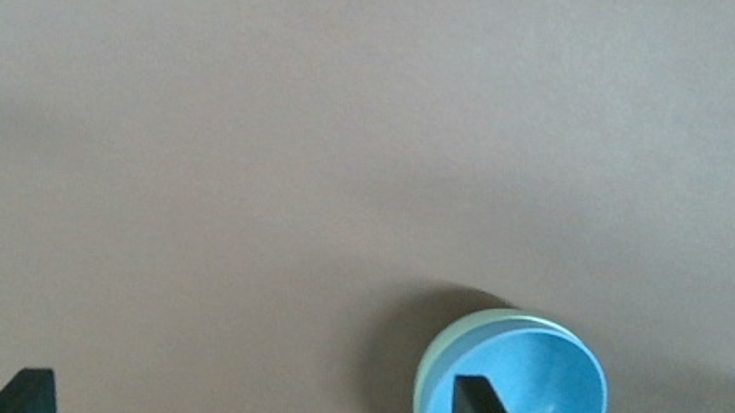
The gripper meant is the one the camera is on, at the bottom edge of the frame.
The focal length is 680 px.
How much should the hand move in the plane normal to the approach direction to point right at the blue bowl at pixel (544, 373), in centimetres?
Right by 19.3 cm and down by 12.8 cm.
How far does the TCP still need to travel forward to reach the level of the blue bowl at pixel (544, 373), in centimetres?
32.3 cm.
